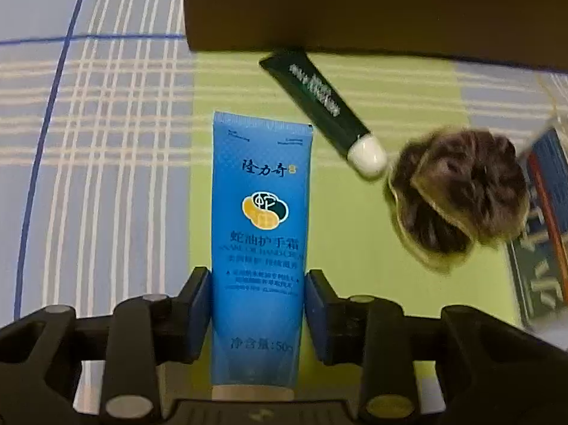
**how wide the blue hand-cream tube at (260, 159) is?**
about 28 millimeters

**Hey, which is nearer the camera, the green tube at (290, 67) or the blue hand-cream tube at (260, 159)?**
the blue hand-cream tube

